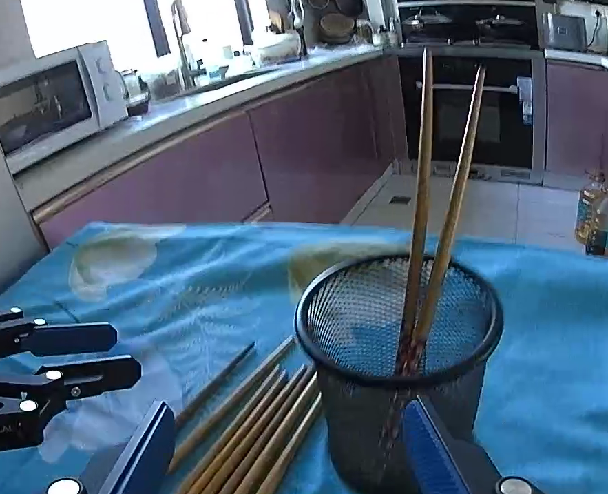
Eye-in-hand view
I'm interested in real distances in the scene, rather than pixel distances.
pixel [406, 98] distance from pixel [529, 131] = 0.70 m
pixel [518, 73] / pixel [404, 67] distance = 0.62 m
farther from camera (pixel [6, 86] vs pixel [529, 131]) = Pixel [529, 131]
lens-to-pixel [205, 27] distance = 1.95 m
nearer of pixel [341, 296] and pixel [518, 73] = Pixel [341, 296]
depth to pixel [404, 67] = 2.15 m
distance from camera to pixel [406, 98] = 2.24 m
